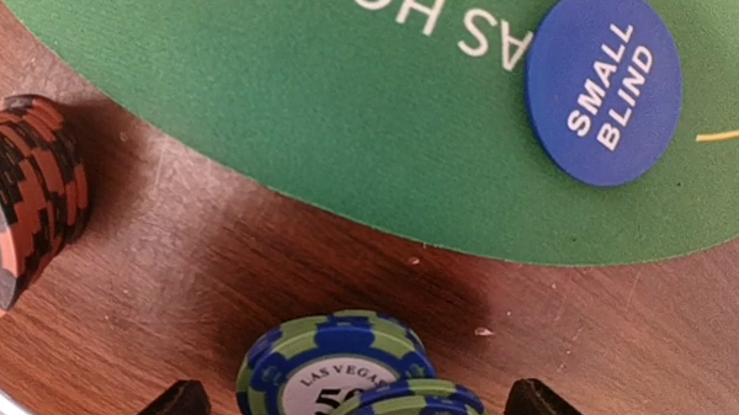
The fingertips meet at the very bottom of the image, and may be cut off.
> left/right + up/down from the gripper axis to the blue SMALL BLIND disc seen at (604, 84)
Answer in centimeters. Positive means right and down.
5.7, -7.6
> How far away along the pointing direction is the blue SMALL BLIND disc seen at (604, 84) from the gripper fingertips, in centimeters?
2.3
